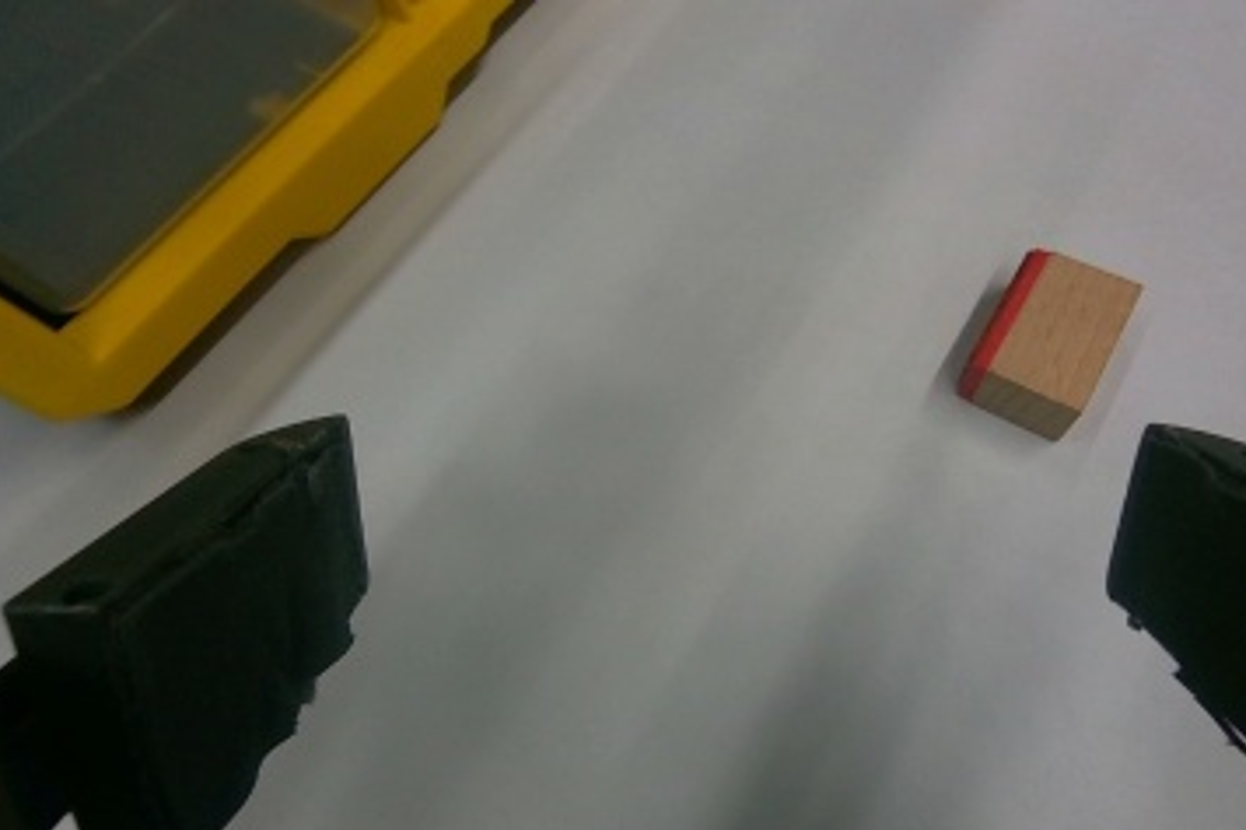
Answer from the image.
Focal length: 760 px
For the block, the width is 2.4 cm.
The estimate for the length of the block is 3.8 cm.
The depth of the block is 15.8 cm.
